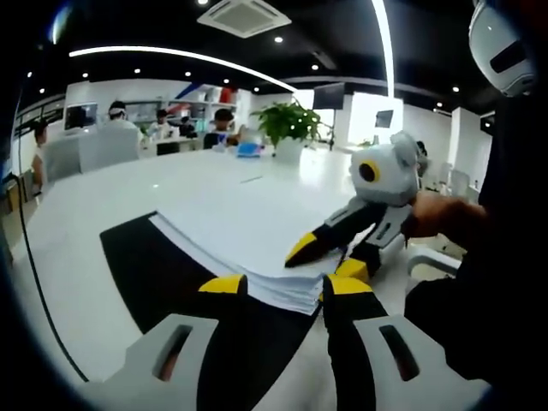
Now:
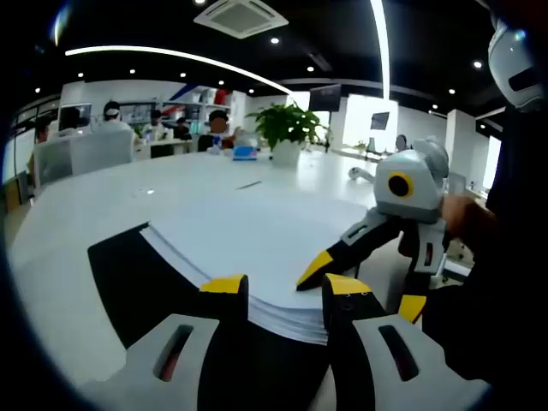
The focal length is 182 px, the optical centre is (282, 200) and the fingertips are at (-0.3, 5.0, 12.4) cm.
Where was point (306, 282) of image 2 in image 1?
[293, 258]
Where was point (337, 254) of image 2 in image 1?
[321, 235]
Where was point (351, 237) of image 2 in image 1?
[333, 220]
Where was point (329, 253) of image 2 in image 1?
[313, 234]
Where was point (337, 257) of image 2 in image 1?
[321, 237]
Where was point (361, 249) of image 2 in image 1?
[343, 232]
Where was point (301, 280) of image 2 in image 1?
[289, 257]
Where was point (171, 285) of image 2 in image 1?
[178, 263]
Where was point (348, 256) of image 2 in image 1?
[331, 237]
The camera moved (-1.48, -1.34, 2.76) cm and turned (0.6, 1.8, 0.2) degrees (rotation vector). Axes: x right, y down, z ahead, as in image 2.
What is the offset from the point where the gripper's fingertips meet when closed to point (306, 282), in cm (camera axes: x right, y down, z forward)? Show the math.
Match in image 1: (293, 258)
Lens distortion: too large to triangulate
Depth by eye: about 17.2 cm
Right of the camera: about 2.5 cm
Down from the camera: about 8.3 cm
From the fingertips = (right, down, depth) - fingertips = (2.5, 8.3, 17.2) - (-0.3, 5.0, 12.4) = (2.8, 3.3, 4.8) cm
Between the fingers? no
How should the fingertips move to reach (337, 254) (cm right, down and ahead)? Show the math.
Match in image 1: (321, 235)
Lens distortion: too large to triangulate
Depth by eye: about 17.7 cm
Right of the camera: about 5.8 cm
Down from the camera: about 5.6 cm
From the fingertips = (right, down, depth) - fingertips = (5.8, 5.6, 17.7) - (-0.3, 5.0, 12.4) = (6.1, 0.6, 5.3) cm
Between the fingers? no
